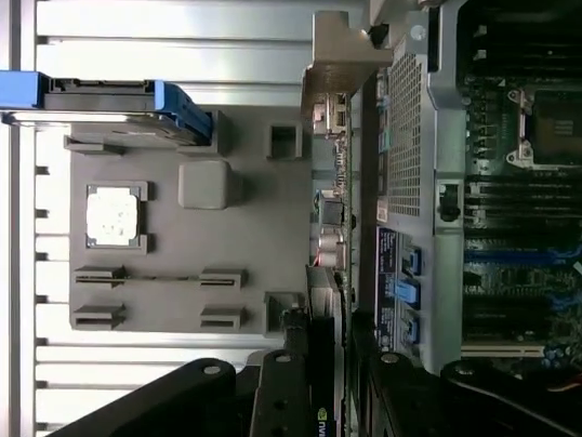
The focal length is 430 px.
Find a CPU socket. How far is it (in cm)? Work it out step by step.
Pixel: (563, 120)
Opposite edges: (560, 167), (561, 85)
Apparent span = √((561 − 560)² + (167 − 85)²) = 82 px
Real span ≈ 7.3 cm
Distance from the camera = focal length × real span ÷ apparent span = 430 × 7.3 ÷ 82 = 38.3 cm
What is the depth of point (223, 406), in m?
0.10
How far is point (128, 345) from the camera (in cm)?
39.2
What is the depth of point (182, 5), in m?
0.39
